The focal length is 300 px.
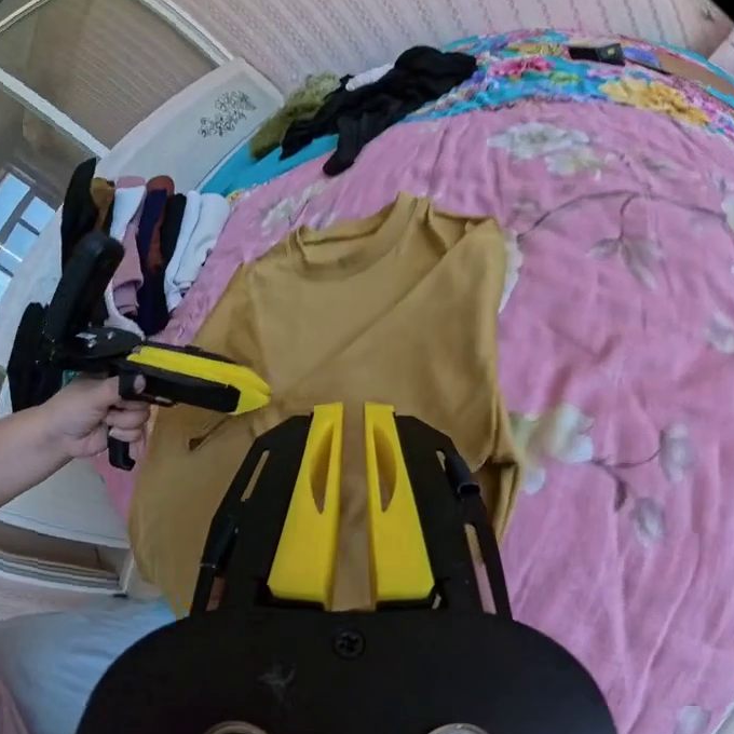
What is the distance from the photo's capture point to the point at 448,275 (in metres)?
0.250

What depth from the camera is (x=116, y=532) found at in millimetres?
1136

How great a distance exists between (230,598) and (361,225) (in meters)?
0.410

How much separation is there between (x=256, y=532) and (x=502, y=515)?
5.64 inches

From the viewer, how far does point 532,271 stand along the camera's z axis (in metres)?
0.230

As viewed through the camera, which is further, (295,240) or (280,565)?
(295,240)

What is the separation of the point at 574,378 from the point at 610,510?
0.283 feet

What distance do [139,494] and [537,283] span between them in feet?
1.866

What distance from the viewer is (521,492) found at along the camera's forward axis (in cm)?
15.6

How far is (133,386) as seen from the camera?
0.164 m

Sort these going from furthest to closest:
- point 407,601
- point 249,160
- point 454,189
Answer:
point 249,160, point 454,189, point 407,601

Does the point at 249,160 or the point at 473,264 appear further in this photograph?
the point at 249,160

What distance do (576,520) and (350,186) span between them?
50.6 centimetres

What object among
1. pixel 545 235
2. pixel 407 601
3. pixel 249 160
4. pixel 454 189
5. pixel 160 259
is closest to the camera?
pixel 407 601

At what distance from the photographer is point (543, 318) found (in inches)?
8.18

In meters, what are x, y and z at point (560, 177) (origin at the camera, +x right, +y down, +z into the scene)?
(0.205, -0.206, 0.253)

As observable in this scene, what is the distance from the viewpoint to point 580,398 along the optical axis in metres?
0.167

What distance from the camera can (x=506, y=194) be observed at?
28.2cm

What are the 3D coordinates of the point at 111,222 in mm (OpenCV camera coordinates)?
(-528, -327, 465)

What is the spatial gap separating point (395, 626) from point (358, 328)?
0.270 meters

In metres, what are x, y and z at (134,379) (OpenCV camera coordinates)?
(-0.154, 0.004, 0.165)

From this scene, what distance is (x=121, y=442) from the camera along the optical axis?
196 mm

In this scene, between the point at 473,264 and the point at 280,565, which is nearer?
the point at 280,565
